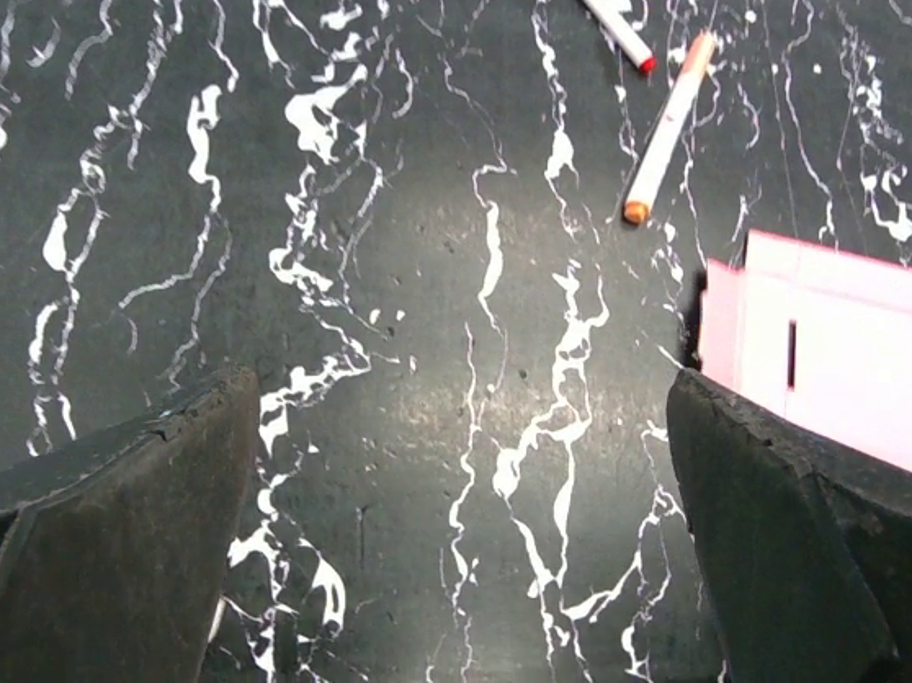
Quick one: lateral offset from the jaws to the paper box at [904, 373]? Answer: 21.9 cm right
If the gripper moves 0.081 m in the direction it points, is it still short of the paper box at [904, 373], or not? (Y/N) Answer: Y
